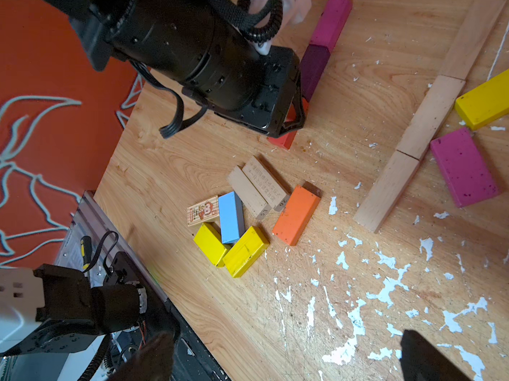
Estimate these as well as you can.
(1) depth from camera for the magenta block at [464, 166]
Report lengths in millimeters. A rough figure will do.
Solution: About 208 mm from the camera.
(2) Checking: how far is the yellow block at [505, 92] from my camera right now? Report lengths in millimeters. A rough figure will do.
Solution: Somewhere near 204 mm.
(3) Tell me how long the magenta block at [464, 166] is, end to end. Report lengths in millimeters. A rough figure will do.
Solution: Approximately 61 mm.
